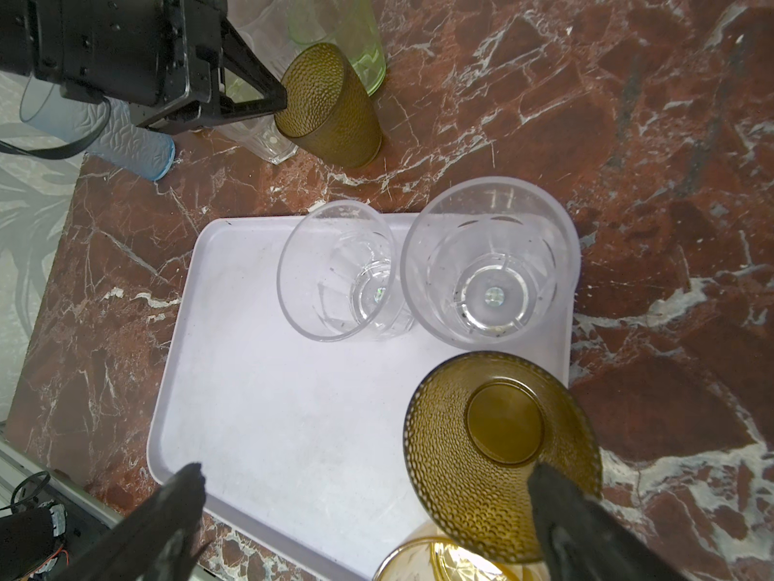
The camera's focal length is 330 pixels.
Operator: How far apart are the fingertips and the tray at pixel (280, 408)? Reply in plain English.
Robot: From the end effector fingertips to the tray it is 0.228 m.
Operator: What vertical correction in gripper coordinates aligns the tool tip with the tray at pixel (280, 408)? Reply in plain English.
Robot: The up/down offset of the tray at pixel (280, 408) from the tool axis, in gripper coordinates, is 0.138 m down.
